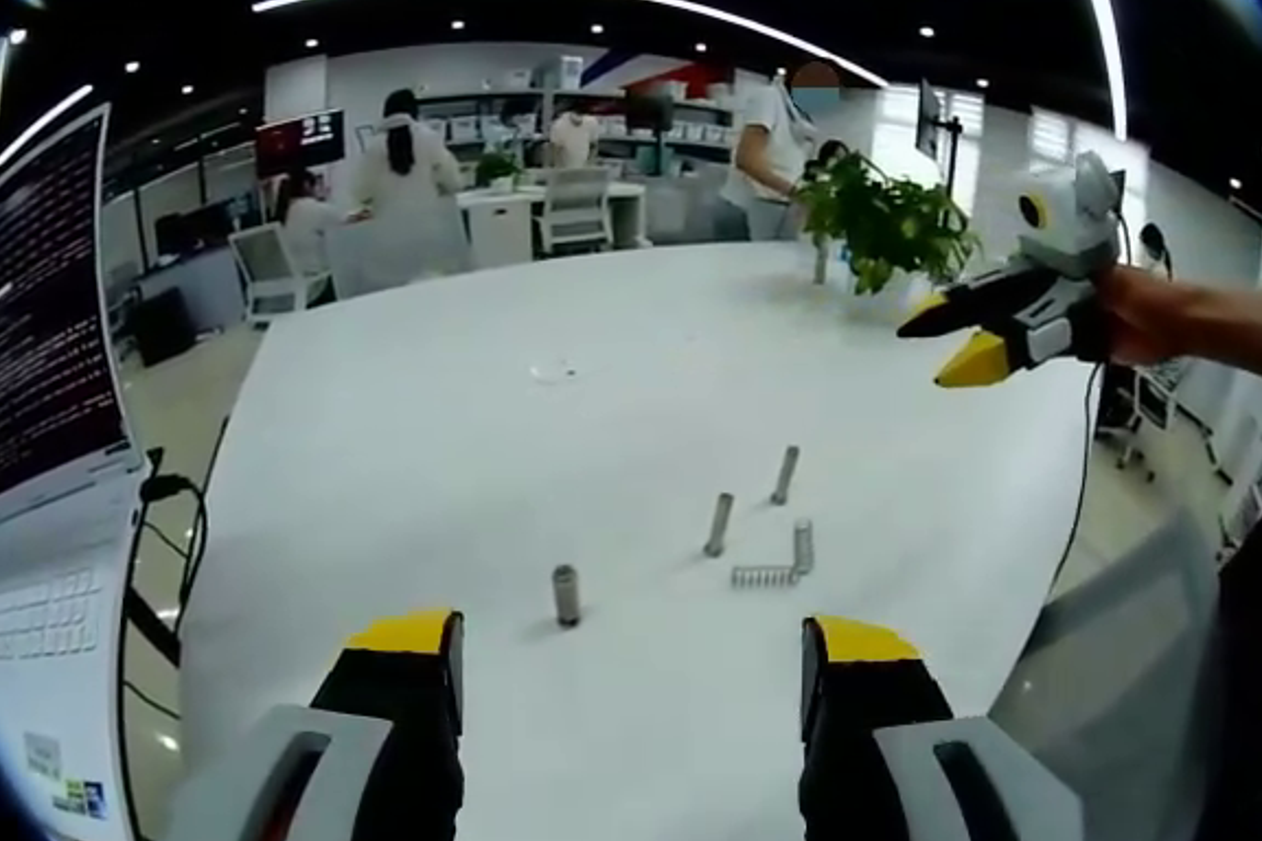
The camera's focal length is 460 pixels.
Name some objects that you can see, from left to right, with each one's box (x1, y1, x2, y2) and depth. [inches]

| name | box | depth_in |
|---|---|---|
| white office chair | [230, 223, 326, 326] | 71.9 |
| computer monitor | [254, 110, 346, 180] | 78.7 |
| white desk | [458, 182, 651, 250] | 121.0 |
| green potted plant | [475, 151, 521, 188] | 124.6 |
| white office chair | [541, 169, 613, 254] | 115.4 |
| metal cylinder | [552, 565, 581, 629] | 10.5 |
| computer monitor | [624, 94, 675, 134] | 142.9 |
| metal spring | [730, 565, 800, 589] | 13.0 |
| metal cylinder | [793, 519, 815, 576] | 14.2 |
| green potted plant | [798, 151, 977, 296] | 28.4 |
| computer monitor | [916, 81, 944, 160] | 58.3 |

